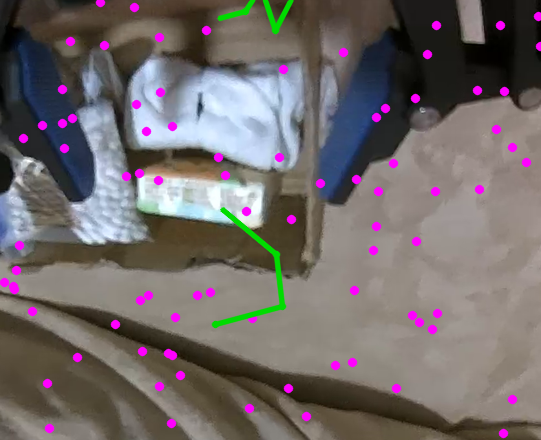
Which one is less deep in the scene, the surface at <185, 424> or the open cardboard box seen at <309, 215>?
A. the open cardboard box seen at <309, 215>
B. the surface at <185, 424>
A
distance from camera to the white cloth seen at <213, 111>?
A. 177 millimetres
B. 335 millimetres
A
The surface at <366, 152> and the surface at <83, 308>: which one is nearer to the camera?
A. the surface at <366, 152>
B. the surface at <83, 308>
A
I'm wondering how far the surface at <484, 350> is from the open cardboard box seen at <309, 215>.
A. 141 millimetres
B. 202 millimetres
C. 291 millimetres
B
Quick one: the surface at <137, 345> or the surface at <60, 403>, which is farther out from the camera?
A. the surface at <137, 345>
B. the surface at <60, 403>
A
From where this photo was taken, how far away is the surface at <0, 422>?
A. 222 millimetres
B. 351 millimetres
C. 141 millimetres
A
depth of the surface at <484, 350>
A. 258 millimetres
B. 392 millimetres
A
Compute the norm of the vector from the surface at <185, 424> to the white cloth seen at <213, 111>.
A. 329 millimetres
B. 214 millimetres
B
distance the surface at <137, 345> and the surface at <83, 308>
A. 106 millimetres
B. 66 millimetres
B
